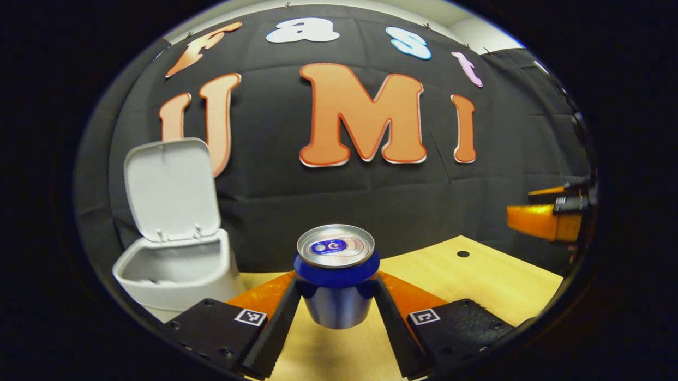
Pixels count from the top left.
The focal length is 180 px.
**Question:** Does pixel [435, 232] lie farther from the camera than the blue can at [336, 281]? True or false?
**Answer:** true

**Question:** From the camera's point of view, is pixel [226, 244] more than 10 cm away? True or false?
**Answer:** true

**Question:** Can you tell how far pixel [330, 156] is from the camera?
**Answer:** 43.7 cm

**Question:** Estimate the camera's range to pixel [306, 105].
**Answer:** 39.4 cm

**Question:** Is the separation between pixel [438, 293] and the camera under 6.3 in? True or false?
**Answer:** false

